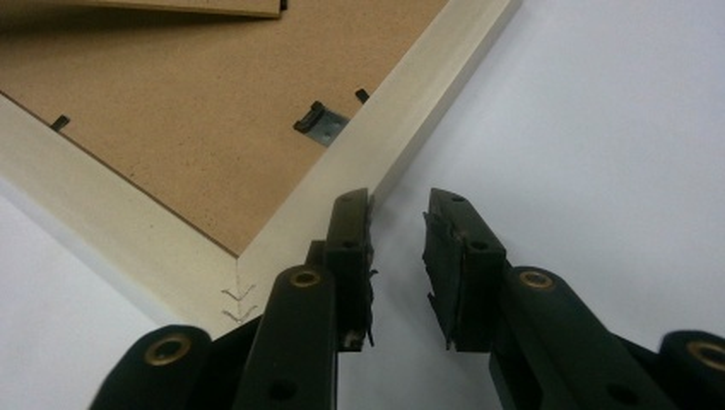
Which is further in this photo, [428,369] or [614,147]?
[614,147]

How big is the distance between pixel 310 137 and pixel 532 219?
8.3cm

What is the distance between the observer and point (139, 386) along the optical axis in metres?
0.05

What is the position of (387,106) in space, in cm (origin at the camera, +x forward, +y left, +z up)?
(12.3, -0.8, 3.2)

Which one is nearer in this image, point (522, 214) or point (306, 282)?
point (306, 282)

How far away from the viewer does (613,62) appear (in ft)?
0.54

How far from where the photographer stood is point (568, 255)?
126 millimetres

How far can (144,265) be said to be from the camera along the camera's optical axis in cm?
9.7

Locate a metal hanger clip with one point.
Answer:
(317,122)

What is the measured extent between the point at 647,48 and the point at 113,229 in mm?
221

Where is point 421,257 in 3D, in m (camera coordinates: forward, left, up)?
(0.129, -0.021, -0.018)

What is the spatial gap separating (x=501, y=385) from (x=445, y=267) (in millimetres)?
26

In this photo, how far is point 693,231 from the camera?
0.13 metres

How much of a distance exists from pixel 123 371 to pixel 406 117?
97mm

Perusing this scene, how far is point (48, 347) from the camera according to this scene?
0.403ft

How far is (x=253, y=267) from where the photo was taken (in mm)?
95

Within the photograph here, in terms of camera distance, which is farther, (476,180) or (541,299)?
(476,180)

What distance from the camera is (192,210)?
11.1cm
